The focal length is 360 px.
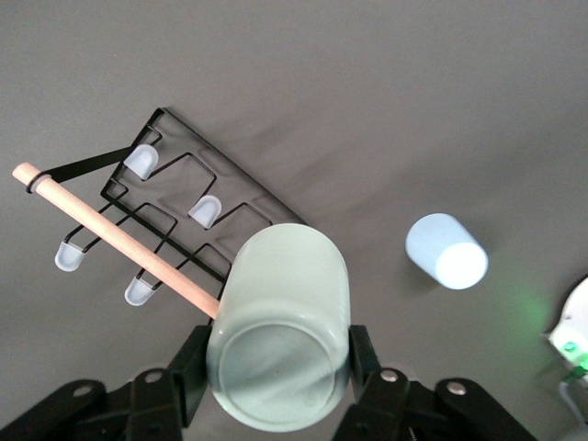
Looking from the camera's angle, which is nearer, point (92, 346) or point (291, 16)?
point (291, 16)

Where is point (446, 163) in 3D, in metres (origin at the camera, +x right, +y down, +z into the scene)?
(0.186, -0.072, 0.439)

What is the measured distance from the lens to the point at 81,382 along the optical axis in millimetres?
106

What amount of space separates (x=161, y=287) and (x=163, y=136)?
0.197 meters

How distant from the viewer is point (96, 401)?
4.03 inches

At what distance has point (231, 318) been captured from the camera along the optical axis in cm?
12.7

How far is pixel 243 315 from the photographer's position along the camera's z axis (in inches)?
4.94

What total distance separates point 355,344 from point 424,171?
0.351 meters

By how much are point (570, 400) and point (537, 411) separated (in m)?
0.052

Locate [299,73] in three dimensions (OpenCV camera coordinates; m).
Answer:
(0.003, -0.167, 0.399)

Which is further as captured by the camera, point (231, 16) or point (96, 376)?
point (96, 376)

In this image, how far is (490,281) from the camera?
49.3 cm

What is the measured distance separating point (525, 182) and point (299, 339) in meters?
0.448

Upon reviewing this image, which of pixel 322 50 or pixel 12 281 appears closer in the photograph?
pixel 322 50

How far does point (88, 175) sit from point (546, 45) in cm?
55.4

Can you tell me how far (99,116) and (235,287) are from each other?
35.6 cm

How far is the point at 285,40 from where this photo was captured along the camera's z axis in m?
0.388

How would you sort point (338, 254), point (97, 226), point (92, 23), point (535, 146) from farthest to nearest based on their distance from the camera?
point (535, 146) → point (92, 23) → point (97, 226) → point (338, 254)

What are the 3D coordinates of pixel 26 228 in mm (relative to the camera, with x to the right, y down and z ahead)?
(-338, 8, 440)

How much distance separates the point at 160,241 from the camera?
452mm

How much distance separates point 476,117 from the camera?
42.3cm

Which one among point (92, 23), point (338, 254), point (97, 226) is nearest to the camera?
point (338, 254)

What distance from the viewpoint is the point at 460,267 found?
0.388 meters
